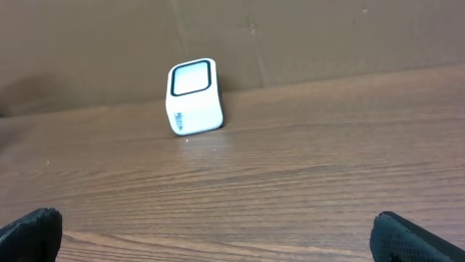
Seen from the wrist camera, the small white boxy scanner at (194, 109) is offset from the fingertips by 40 mm to the left.
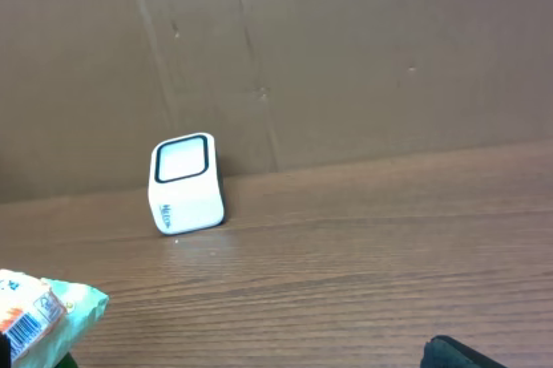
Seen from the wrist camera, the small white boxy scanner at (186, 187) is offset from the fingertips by 40 mm to the left.
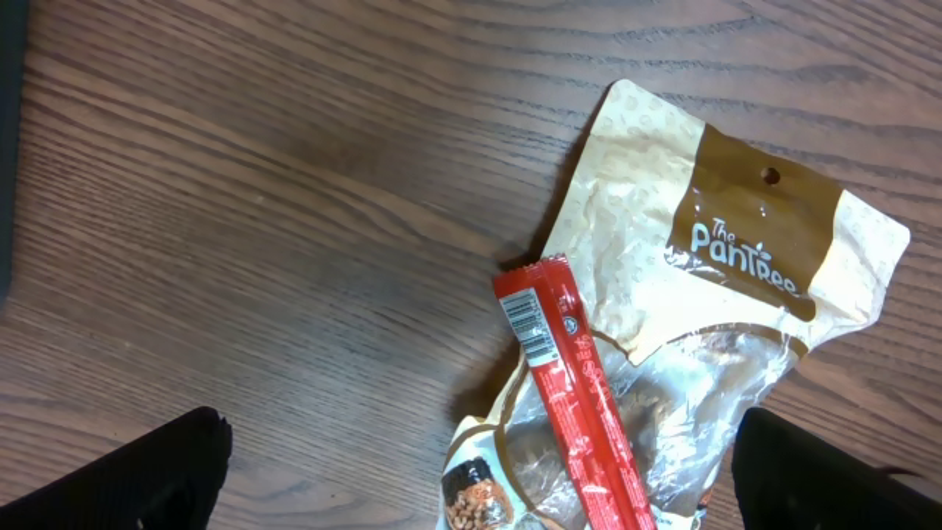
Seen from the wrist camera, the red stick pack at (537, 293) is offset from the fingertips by 28 mm to the right.
